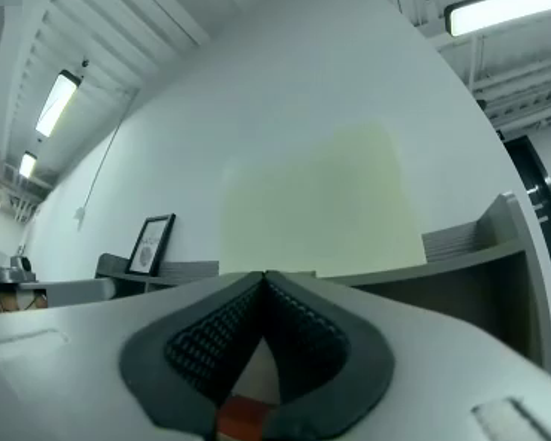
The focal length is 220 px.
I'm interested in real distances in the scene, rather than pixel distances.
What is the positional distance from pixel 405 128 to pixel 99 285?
518 mm

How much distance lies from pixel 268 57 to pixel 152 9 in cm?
123.9

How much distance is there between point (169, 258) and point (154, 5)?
169.4 centimetres

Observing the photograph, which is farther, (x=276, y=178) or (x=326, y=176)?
(x=276, y=178)

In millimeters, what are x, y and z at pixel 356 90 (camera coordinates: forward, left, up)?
(452, -197, 297)

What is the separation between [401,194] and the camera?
35.3cm

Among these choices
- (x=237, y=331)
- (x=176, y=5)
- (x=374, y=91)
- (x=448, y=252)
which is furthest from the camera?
(x=176, y=5)

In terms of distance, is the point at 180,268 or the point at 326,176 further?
the point at 180,268

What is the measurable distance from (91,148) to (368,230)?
2.711m

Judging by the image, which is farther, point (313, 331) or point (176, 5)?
point (176, 5)

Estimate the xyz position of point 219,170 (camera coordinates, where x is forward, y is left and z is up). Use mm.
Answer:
(624, 162, 140)

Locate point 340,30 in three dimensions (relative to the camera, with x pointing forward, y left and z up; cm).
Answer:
(54.0, -22.0, 59.4)

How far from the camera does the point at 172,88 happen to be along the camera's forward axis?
1.139 m

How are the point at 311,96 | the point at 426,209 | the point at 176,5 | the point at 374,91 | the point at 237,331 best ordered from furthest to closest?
the point at 176,5
the point at 311,96
the point at 374,91
the point at 426,209
the point at 237,331

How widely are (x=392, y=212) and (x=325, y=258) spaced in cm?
13.7

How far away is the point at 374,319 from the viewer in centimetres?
6.7

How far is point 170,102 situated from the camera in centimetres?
106.4

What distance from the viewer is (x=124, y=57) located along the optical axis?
4.371 ft

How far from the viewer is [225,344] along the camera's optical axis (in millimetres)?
83

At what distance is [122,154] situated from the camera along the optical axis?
3.939ft

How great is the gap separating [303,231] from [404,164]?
0.222 metres

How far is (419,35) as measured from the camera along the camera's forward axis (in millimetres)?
387

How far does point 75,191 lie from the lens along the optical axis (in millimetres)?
1655
